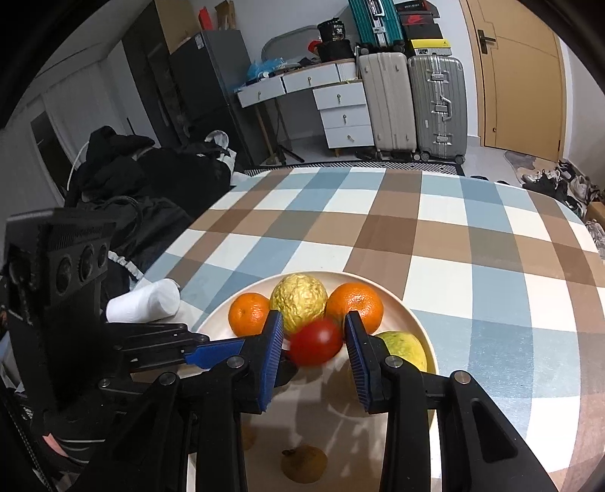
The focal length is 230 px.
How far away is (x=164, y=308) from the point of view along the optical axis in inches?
8.79

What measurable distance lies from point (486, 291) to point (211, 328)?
0.269 m

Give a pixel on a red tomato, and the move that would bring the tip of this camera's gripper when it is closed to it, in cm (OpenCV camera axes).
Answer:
(316, 343), offset (0.0, 0.3, -2.0)

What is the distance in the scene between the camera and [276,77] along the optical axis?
1402 mm

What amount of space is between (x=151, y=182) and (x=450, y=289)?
0.813 meters

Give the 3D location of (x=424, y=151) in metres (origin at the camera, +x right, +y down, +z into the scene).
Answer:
(0.885, -0.869, 1.539)

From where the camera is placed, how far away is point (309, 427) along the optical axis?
5.45 inches

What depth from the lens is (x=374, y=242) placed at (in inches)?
10.33

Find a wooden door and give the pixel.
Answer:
(518, 76)

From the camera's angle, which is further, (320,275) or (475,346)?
(320,275)

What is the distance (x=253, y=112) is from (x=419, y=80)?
151.8 centimetres

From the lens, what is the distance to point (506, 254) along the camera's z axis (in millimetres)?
196

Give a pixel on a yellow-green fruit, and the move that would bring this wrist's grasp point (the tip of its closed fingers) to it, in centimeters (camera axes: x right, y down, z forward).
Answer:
[403, 348], offset (5.2, 1.4, -0.7)

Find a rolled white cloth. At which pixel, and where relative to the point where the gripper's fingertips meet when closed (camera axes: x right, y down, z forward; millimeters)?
(146, 303), offset (-198, 13, 90)

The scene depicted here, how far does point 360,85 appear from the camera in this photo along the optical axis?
1366 mm

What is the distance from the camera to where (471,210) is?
0.260m

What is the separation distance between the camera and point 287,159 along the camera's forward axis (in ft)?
6.823

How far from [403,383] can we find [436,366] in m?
0.084

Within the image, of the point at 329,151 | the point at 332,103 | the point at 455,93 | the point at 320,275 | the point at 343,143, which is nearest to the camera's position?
the point at 320,275

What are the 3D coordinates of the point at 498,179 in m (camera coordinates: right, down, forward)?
(1.339, -0.592, 1.197)

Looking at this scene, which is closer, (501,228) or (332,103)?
(501,228)
